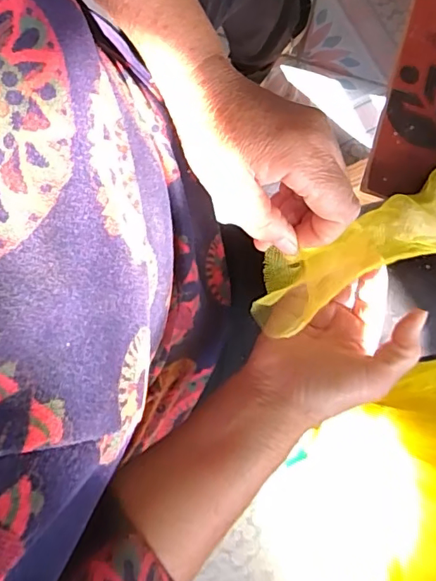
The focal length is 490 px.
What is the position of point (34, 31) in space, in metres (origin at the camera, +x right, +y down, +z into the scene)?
(-0.079, -0.110, 0.182)

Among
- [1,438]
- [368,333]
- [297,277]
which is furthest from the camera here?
[368,333]

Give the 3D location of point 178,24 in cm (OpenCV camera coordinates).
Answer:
(-2.2, -14.6, 23.6)

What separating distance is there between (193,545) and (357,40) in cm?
85.1

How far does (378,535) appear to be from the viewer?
87.6 centimetres

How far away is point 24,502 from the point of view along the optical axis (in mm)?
184

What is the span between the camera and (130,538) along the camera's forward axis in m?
0.328

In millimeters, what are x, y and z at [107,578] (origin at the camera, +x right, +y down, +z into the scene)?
(-62, 143, 325)

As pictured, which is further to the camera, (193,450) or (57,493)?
(193,450)

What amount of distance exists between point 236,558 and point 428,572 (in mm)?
282

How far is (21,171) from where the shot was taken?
0.616 feet

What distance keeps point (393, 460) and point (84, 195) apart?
74.4 centimetres

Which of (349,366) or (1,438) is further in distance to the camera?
(349,366)

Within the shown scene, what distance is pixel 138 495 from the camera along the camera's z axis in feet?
1.121

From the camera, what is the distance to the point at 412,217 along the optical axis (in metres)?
0.353

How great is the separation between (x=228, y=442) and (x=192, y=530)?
0.158 ft

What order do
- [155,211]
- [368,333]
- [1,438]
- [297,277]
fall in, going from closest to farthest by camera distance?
1. [1,438]
2. [155,211]
3. [297,277]
4. [368,333]

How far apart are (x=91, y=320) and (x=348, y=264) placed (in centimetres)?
20.2

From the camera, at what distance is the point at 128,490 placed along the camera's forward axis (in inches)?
13.61

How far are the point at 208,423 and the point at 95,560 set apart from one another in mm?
91

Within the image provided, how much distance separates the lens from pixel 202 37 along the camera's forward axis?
244mm

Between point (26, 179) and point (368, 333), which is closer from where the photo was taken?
point (26, 179)

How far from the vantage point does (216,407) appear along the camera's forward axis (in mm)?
358
